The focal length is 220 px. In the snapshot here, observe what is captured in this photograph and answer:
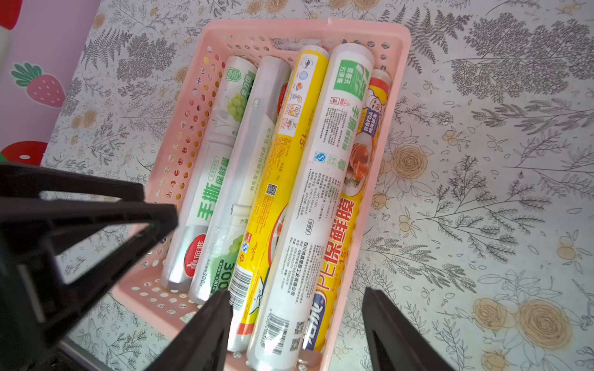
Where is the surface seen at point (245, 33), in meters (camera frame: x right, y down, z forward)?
(-0.067, -0.182, 0.277)

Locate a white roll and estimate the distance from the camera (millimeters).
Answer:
(206, 199), 295 millimeters

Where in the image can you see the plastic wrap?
[311, 191]

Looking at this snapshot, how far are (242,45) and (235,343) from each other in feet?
1.111

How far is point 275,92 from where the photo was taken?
0.291 metres

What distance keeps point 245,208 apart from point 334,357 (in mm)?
193

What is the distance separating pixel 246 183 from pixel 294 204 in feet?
0.292

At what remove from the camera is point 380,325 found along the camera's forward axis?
3.04 inches

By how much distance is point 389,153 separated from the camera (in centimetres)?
27.2

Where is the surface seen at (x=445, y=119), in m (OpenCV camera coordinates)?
(0.177, -0.073, 0.261)

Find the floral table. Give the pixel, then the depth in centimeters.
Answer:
(492,209), 23.3 centimeters

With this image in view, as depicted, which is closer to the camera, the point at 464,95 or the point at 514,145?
the point at 514,145

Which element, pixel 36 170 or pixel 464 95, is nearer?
pixel 36 170

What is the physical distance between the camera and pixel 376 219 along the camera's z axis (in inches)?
10.40

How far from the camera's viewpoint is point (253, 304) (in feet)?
0.758

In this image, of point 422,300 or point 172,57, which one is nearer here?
point 422,300

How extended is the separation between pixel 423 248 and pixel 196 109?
33.1 cm

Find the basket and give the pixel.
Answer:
[391, 94]

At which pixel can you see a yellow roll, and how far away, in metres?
(341, 245), 0.235 metres

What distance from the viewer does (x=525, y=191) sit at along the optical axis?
228 mm

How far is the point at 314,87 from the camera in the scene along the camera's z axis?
244mm

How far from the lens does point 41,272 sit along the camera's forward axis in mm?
101
